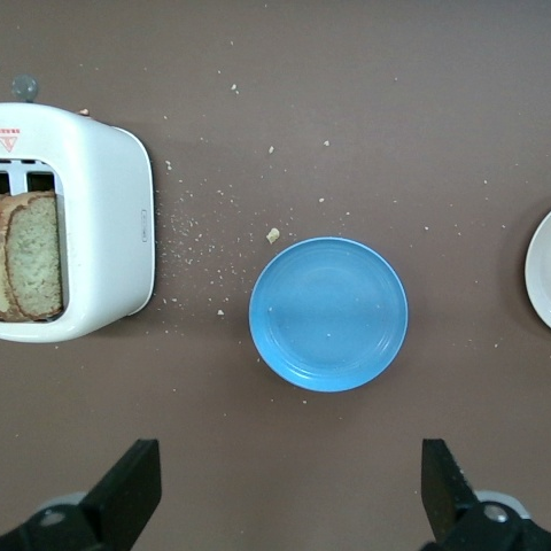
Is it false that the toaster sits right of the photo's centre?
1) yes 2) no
1)
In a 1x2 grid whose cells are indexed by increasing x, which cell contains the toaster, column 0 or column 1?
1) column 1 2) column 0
2)
